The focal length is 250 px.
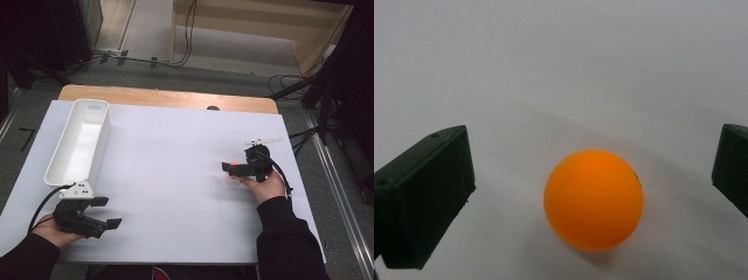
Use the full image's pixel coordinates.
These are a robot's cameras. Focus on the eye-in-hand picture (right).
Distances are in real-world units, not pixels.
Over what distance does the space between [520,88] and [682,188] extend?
4.20 inches

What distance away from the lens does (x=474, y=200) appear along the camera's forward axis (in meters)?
0.139

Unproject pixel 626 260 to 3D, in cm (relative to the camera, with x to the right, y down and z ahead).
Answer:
(3.0, 5.4, 11.2)

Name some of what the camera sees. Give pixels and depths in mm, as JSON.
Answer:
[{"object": "orange ball", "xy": [594, 200], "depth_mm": 93}]

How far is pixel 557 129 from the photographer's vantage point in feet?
0.464

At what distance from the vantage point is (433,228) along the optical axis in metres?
0.071

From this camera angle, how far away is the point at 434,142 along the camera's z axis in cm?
7.9

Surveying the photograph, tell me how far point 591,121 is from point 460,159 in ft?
0.245

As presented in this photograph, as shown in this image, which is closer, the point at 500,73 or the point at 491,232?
the point at 491,232

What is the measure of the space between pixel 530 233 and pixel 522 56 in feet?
0.355

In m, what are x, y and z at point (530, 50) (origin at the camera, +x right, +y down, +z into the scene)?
(-0.019, -0.058, 0.165)

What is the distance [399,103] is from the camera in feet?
0.574

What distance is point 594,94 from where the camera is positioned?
0.472ft

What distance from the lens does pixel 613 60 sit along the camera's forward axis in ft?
0.488

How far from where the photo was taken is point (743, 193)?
0.246ft

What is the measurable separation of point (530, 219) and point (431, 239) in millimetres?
62

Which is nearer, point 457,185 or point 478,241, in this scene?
point 457,185

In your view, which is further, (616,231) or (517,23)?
(517,23)
